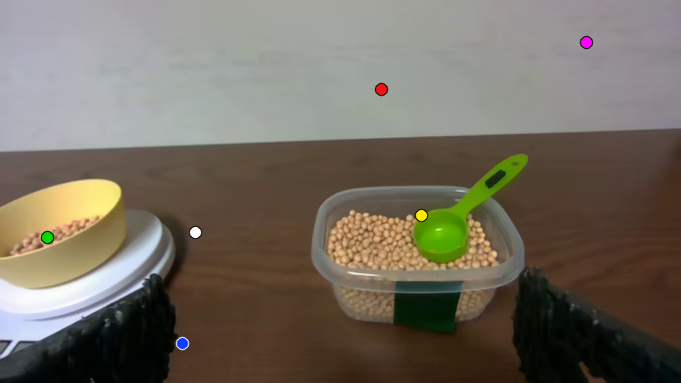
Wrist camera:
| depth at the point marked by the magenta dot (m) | 0.531 |
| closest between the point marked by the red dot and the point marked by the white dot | point marked by the white dot |
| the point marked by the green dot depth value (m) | 0.331 |
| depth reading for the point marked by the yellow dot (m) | 0.326 |
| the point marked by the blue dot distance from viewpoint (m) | 0.282 |
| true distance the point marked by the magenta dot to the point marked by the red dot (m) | 0.323 |
